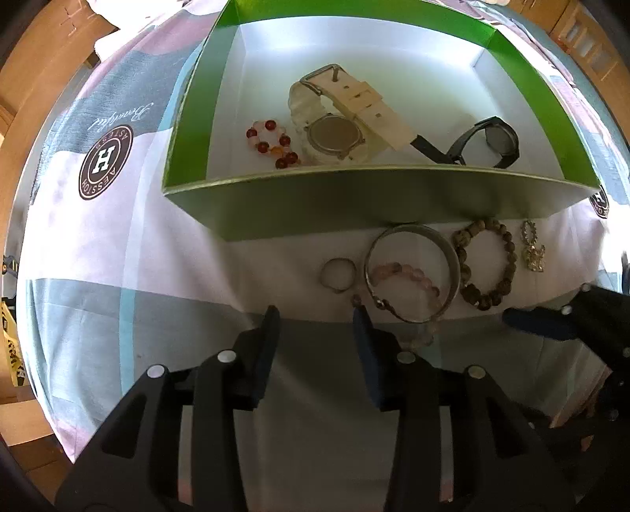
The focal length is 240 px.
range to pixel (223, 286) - 133 mm
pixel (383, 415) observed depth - 118 mm
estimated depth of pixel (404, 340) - 128 mm
